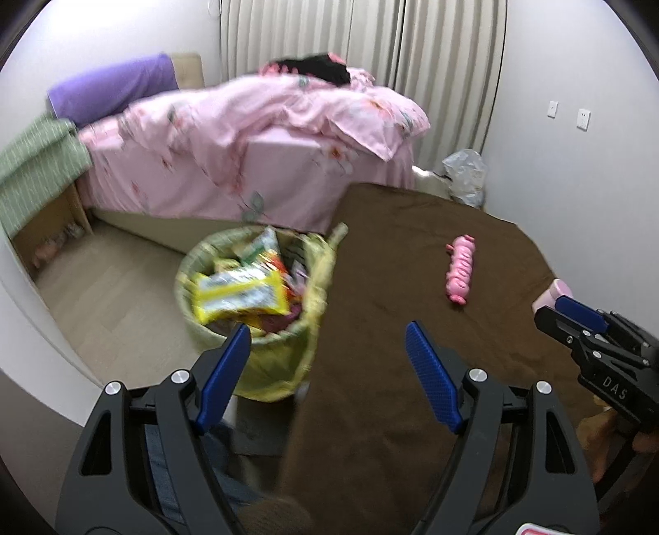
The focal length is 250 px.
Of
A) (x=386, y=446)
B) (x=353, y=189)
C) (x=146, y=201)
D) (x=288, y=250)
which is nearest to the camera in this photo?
(x=386, y=446)

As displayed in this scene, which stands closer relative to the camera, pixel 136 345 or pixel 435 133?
pixel 136 345

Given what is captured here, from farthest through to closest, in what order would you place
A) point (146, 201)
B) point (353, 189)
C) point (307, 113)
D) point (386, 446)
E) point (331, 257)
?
point (146, 201) > point (307, 113) > point (353, 189) > point (331, 257) > point (386, 446)

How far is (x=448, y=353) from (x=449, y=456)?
0.619 ft

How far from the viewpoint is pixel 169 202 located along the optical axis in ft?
2.678

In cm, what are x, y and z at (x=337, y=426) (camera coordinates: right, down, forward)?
(0.9, 14.6, 19.2)

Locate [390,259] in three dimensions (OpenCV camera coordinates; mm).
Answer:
(94, -5, 365)

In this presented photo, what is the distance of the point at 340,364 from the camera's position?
0.239 meters

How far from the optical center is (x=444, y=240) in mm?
425

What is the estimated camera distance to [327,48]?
1654 millimetres

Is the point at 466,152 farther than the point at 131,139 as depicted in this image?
Yes

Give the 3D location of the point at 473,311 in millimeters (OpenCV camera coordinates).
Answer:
(211, 69, 316)

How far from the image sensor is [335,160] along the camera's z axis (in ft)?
1.833

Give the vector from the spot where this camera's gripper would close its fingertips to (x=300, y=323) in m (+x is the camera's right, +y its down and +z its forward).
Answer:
(-0.030, 0.035, 0.156)

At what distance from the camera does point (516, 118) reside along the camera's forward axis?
1108mm

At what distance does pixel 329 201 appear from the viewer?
63.1cm

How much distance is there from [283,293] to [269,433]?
11.93 inches

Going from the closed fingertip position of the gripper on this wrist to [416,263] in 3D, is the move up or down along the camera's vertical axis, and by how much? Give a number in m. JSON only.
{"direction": "up", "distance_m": 0.034}

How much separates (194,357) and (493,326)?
825 millimetres

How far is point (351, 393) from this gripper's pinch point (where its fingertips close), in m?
0.127

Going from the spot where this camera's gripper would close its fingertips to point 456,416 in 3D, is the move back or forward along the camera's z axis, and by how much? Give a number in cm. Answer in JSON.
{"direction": "back", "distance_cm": 7.1}

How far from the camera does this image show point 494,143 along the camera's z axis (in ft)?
4.930

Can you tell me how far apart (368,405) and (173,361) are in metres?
0.751

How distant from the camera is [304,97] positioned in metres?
0.585

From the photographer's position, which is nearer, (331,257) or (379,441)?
(379,441)

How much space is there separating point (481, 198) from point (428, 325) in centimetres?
179.8

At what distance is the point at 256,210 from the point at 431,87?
1950 mm
